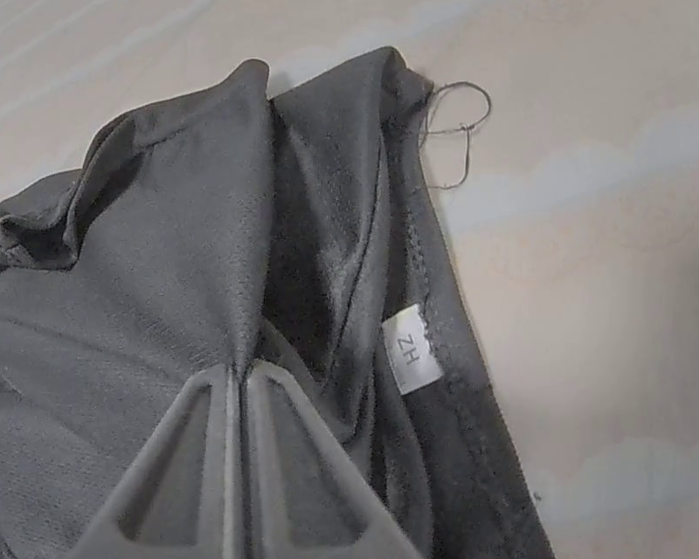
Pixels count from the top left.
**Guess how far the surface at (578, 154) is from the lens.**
4.8 inches

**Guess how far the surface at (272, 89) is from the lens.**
6.5 inches

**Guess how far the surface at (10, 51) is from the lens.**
11.9 inches

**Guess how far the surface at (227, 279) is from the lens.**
4.7 inches

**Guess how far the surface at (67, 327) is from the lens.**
5.7 inches

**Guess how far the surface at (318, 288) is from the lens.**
4.8 inches

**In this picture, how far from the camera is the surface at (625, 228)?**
4.5 inches

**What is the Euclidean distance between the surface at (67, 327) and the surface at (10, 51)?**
13.5 inches

